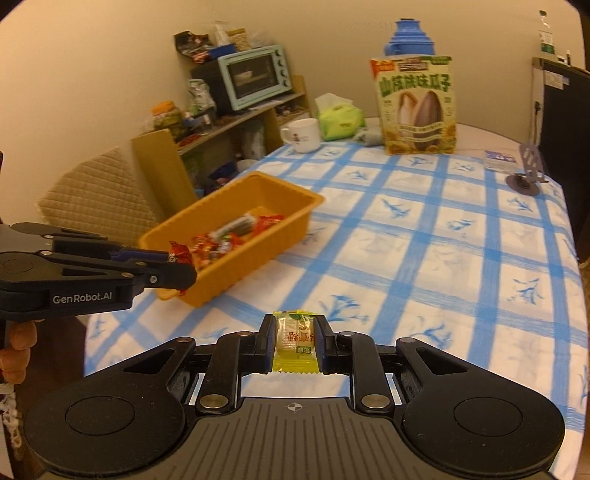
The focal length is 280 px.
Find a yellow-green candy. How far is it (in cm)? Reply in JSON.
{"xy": [295, 343], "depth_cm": 12.2}
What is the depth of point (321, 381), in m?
0.26
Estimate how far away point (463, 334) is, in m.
0.26
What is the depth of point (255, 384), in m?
0.28
